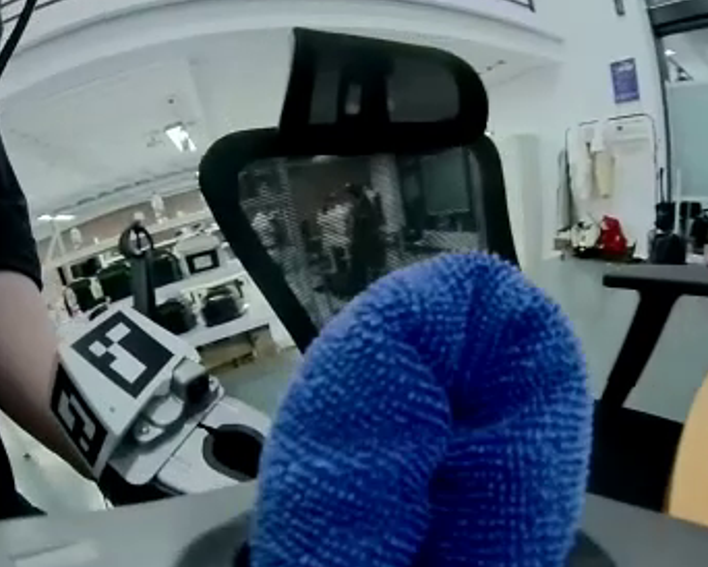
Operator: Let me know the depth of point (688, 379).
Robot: about 0.95 m
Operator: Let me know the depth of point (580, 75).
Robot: about 2.56 m
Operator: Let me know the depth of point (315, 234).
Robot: about 0.40 m
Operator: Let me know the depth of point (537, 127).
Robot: about 3.33 m
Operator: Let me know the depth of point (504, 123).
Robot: about 3.83 m
